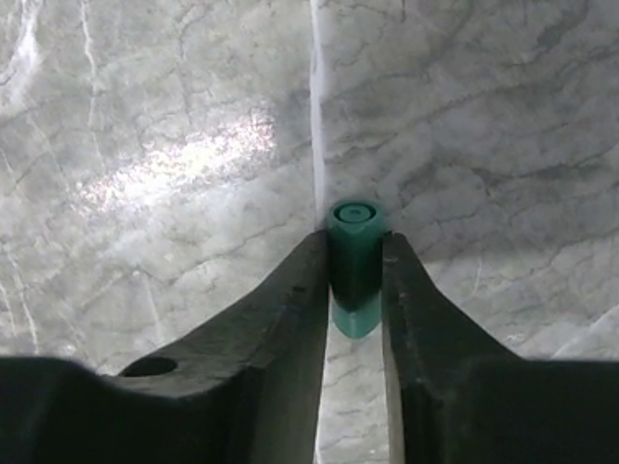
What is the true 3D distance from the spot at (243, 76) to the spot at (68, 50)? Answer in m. 0.036 meters
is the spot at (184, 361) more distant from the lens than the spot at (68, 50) No
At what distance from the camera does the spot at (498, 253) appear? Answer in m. 0.148 meters
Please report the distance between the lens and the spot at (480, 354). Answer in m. 0.080 meters
